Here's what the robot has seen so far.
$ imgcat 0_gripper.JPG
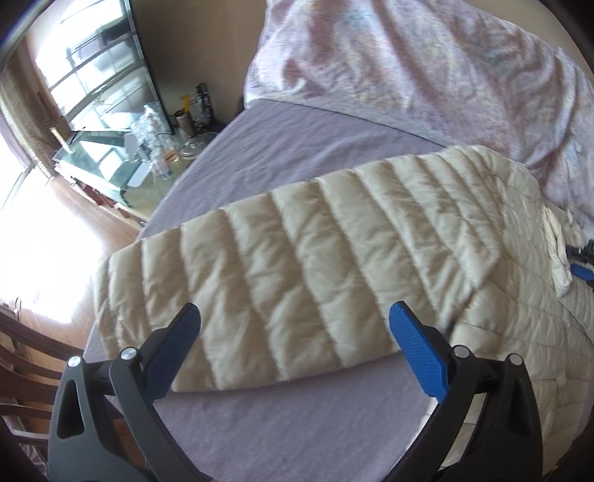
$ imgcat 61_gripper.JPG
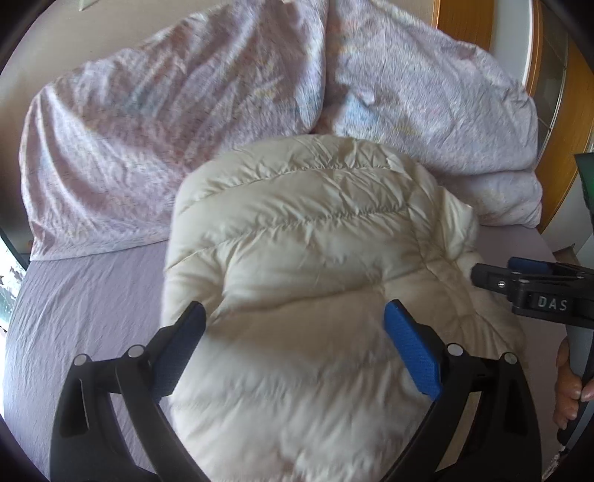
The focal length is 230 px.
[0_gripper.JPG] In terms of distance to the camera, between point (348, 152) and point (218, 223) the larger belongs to point (348, 152).
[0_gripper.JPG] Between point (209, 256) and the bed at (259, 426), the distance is 14.6 centimeters.
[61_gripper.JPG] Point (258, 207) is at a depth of 13.3 centimeters.
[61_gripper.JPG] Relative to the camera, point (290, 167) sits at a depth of 14.9 centimeters.
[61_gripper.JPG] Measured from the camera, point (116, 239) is 24.7 centimeters away.
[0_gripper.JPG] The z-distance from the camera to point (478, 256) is 15.6 centimeters.
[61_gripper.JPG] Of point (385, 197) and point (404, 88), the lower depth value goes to point (385, 197).
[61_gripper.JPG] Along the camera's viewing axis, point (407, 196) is 15.2 centimeters out.
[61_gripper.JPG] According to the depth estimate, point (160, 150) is 20.2 centimeters from the camera.
